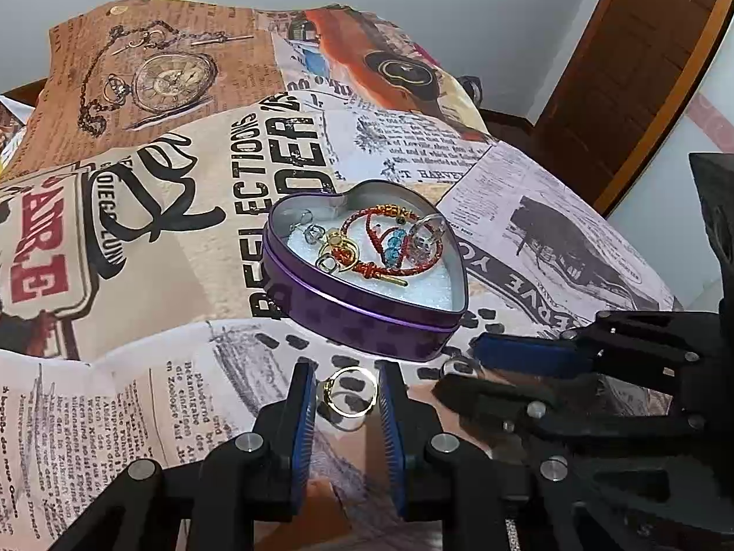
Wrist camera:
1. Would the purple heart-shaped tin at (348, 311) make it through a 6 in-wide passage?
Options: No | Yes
Yes
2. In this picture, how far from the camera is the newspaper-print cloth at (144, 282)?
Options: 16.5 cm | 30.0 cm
16.5 cm
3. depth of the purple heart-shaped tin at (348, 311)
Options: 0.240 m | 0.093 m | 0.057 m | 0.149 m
0.149 m
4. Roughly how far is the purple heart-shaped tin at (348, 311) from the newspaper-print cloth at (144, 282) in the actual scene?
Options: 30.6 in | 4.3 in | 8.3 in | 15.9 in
4.3 in
